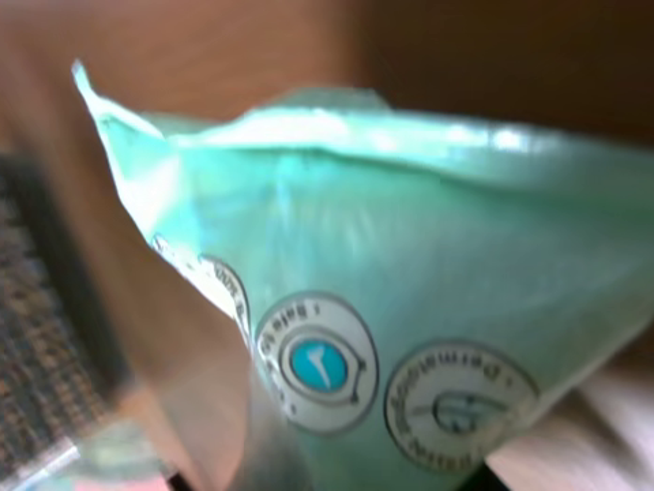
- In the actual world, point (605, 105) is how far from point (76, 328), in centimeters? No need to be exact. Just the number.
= 58
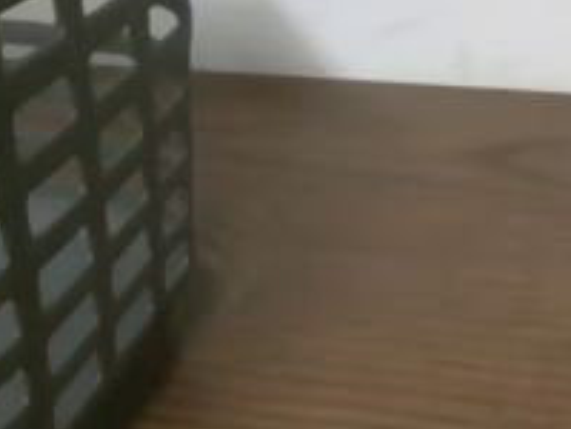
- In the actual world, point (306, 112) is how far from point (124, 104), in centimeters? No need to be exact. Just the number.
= 31
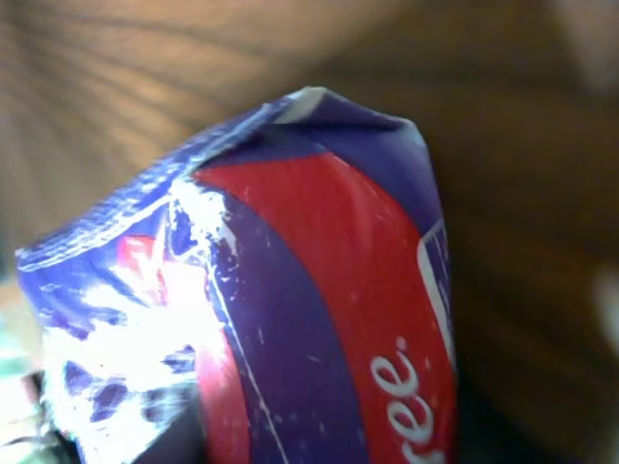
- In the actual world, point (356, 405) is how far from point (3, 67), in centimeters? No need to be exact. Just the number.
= 34
